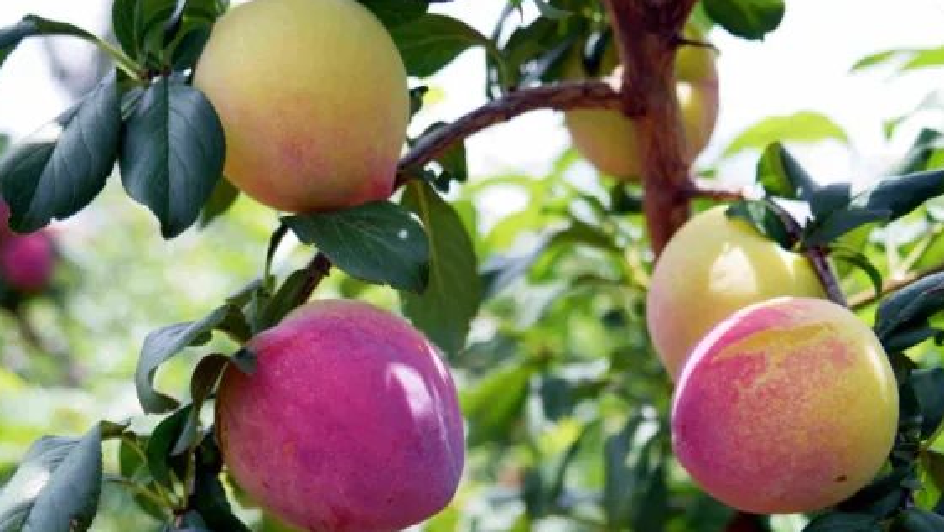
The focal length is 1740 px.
Before I do anything, I need to know how wide the yellow-green plum @ (342, 423) is. Tell me briefly.
Around 5.4cm, I'd say.
